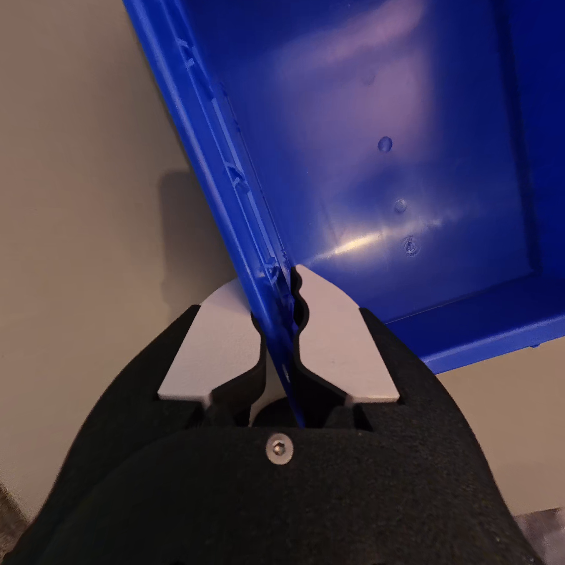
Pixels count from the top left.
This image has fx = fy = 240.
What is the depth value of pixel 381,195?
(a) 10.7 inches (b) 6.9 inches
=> (b) 6.9 inches
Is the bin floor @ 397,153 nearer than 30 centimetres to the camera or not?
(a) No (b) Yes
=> (b) Yes
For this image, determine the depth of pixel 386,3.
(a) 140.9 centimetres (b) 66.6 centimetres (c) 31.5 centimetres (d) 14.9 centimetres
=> (d) 14.9 centimetres
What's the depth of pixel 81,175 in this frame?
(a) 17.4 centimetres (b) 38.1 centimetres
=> (a) 17.4 centimetres
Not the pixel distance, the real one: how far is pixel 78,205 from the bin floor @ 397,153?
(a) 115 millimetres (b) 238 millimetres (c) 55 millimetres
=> (b) 238 millimetres
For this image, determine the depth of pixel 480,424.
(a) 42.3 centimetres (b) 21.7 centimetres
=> (b) 21.7 centimetres
